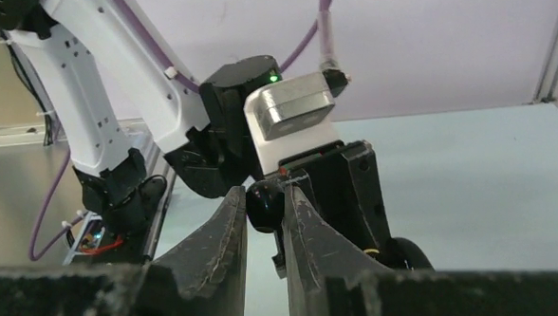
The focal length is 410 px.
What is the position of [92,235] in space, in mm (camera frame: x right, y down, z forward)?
(-288, 120, 624)

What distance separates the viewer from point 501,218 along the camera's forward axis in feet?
1.913

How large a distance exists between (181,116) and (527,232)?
0.488 metres

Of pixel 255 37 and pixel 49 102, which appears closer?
pixel 255 37

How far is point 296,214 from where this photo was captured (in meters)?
0.110

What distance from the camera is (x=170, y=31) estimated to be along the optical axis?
2.502 feet

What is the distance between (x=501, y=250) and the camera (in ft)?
1.782

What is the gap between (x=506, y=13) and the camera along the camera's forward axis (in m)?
0.736

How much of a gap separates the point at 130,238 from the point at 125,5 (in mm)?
372

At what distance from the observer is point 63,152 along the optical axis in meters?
0.819

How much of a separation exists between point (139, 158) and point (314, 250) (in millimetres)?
526

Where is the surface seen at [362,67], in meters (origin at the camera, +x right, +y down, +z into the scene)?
(0.163, -0.178, 0.806)

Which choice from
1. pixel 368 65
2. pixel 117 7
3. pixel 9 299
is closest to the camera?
pixel 9 299

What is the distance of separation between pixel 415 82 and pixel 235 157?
57.6 centimetres

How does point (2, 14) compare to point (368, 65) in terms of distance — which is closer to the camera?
point (2, 14)

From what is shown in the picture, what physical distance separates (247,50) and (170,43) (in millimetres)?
149

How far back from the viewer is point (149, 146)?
2.616 feet

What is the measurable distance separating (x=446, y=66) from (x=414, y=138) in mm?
179

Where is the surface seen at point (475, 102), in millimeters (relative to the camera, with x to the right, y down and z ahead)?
(410, -117, 855)

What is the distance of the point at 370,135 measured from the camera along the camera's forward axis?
2.486ft

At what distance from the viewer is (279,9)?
2.410 ft

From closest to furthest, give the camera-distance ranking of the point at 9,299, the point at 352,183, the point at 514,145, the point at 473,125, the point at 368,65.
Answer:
the point at 9,299 → the point at 352,183 → the point at 514,145 → the point at 473,125 → the point at 368,65

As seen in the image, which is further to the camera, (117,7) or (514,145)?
(514,145)
